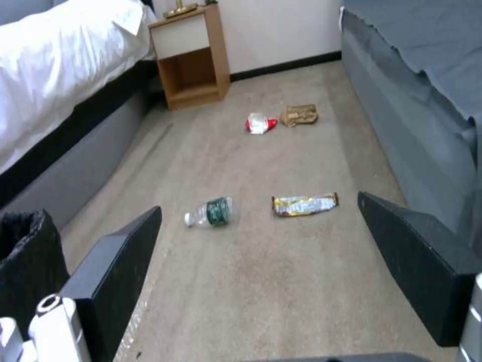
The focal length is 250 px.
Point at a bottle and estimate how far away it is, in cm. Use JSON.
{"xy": [215, 212], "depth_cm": 77.2}
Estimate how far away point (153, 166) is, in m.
1.22
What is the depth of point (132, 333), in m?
0.60
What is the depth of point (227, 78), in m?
1.83
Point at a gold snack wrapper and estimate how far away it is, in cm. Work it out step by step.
Location: (298, 205)
Edge pixels: (272, 207), (338, 203)
Size in the image = √((338 − 272)² + (207 − 203)²) = 66 px
Actual size ≈ 20.1 cm
Depth = focal length × actual size / size in the image = 250 × 20.1 / 66 = 76.1 cm
